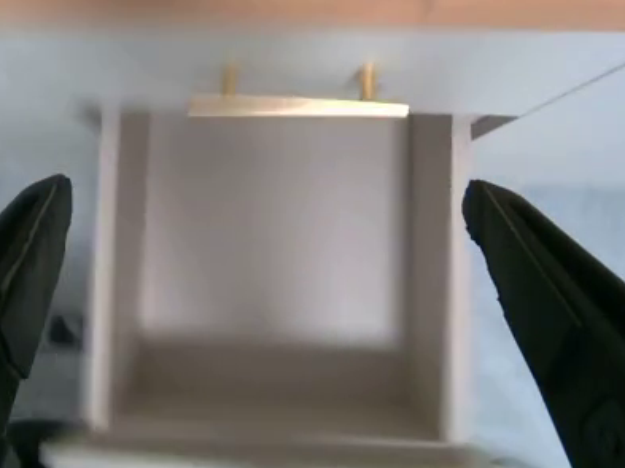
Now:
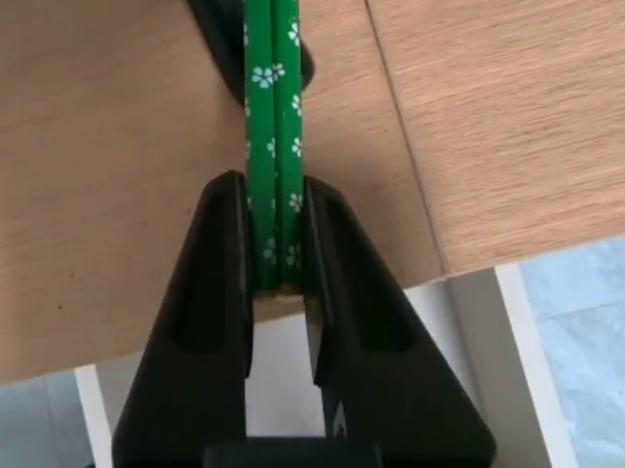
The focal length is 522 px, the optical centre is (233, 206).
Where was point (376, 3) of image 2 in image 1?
out of view
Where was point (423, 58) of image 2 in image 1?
out of view
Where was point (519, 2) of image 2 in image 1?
out of view
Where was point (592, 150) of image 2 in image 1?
out of view
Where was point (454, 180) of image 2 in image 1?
out of view
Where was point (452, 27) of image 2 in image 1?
out of view
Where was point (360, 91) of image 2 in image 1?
out of view
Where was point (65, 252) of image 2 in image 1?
out of view
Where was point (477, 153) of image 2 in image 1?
out of view
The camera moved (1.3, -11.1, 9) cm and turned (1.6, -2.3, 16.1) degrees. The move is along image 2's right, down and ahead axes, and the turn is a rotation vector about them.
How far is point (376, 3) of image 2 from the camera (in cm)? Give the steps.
In image 1: out of view, so can't triangulate
Depth ~ 15.3 cm
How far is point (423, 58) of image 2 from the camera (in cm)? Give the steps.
In image 1: out of view, so can't triangulate
Depth ~ 15.0 cm
